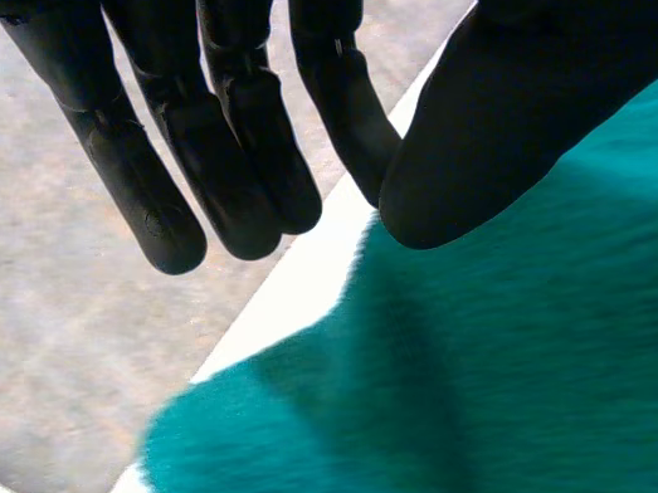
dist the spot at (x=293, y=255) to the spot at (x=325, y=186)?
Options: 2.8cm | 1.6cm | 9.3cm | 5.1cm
9.3cm
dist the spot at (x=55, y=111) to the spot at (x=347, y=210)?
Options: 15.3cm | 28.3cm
28.3cm
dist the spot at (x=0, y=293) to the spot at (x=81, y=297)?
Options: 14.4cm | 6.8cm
6.8cm
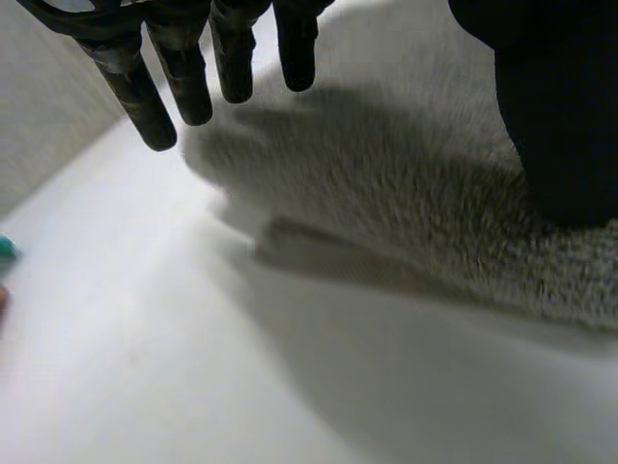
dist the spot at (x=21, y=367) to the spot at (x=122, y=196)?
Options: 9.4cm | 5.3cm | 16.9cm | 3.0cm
16.9cm
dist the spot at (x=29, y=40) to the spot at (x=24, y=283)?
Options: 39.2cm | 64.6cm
39.2cm
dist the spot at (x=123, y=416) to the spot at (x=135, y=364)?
2.6cm
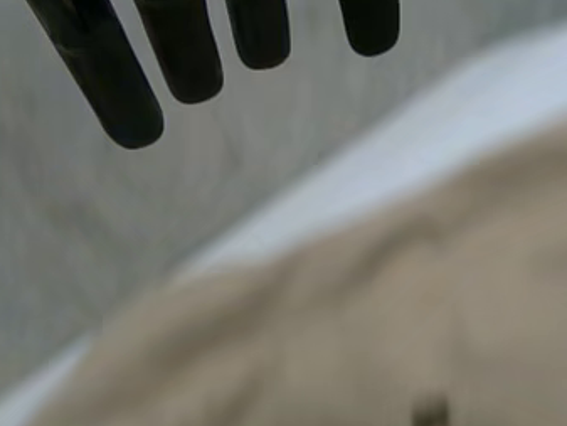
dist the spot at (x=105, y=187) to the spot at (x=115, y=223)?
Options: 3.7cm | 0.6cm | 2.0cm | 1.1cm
3.7cm
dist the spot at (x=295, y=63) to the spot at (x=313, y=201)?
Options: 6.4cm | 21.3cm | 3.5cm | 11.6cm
21.3cm
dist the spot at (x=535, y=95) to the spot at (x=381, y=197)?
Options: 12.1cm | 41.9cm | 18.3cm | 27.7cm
18.3cm
